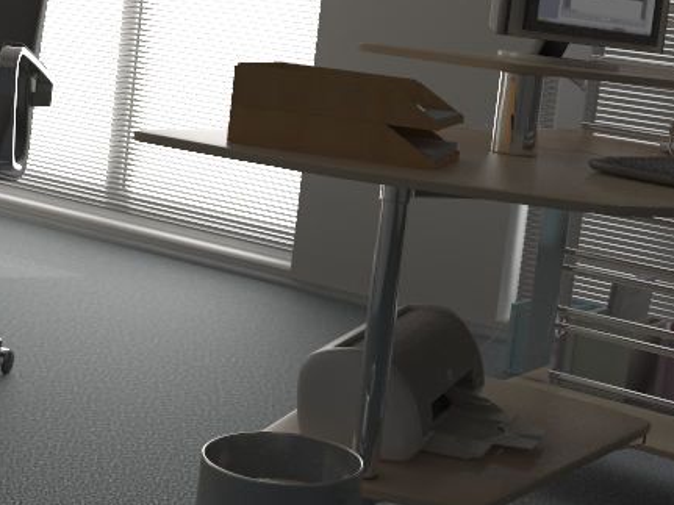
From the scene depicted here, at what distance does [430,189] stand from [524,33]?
80 cm

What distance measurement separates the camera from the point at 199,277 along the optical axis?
4.72m

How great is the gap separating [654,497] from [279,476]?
4.22 feet

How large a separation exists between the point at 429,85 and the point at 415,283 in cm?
64

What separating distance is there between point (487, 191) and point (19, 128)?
184 centimetres

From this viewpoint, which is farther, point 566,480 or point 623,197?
point 566,480

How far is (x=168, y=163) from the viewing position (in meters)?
5.26

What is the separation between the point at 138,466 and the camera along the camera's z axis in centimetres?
282

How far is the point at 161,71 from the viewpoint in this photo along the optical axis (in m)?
5.09

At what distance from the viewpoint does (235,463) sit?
6.20ft

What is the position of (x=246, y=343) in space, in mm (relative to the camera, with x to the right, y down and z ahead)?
(-248, 249, 3900)

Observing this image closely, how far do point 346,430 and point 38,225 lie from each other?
3467mm

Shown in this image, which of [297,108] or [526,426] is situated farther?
[526,426]

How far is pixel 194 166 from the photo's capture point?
198 inches

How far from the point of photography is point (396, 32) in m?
4.42

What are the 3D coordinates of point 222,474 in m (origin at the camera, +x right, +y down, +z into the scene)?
(-0.14, 0.27, 1.73)

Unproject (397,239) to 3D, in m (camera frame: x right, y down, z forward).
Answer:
(0.09, -0.02, 1.96)

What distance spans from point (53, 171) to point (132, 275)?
45.3 inches

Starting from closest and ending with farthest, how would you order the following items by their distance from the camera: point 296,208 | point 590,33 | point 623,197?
point 623,197
point 590,33
point 296,208

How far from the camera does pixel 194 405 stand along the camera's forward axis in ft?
10.7

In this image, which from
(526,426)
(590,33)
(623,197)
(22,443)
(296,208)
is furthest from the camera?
(296,208)

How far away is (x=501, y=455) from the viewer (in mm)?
2189

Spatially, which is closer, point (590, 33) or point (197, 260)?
point (590, 33)
